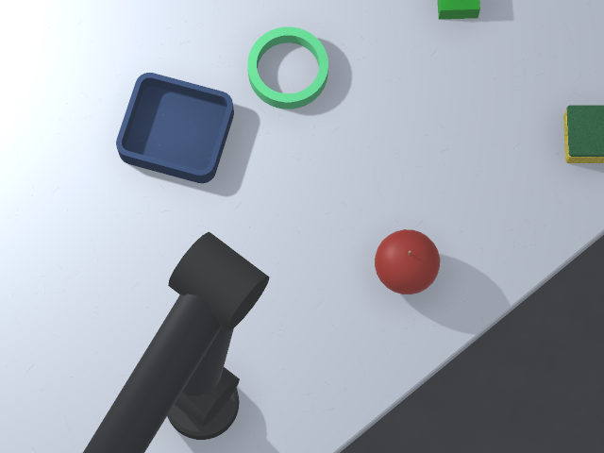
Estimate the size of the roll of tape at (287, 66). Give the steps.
Actual size ~ 10.1 cm
Edge pixels: (287, 27), (287, 109)
Size in pixels = 109 - 27 = 82 px
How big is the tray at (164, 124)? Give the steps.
Actual size ~ 12.4 cm
Edge pixels: (125, 114), (224, 141)
Size in pixels = sqrt((224 - 125)**2 + (141 - 114)**2) = 103 px
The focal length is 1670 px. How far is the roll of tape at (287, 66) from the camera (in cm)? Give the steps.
Distance = focal length * actual size / size in pixels = 1670 * 10.1 / 82 = 205.7 cm
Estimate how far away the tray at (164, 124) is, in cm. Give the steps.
Distance = focal length * actual size / size in pixels = 1670 * 12.4 / 103 = 201.0 cm
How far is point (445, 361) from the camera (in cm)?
193.8
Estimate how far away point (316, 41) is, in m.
2.023
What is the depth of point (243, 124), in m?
2.019
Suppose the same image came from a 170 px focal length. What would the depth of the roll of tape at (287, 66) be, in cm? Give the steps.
Distance = focal length * actual size / size in pixels = 170 * 10.1 / 82 = 20.9 cm
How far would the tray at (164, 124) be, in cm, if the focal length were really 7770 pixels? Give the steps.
Distance = focal length * actual size / size in pixels = 7770 * 12.4 / 103 = 935.4 cm
